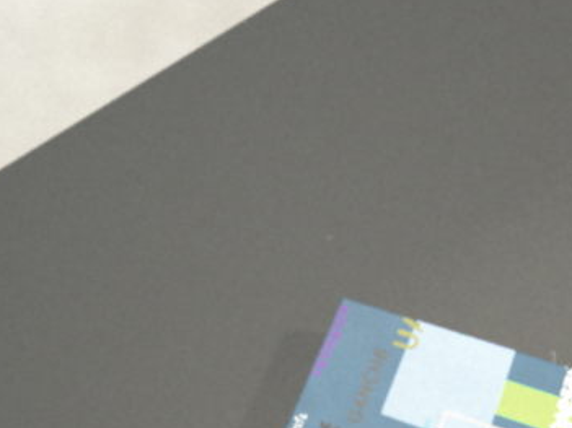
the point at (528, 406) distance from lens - 28 cm
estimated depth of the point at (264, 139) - 45 cm
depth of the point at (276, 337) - 38 cm
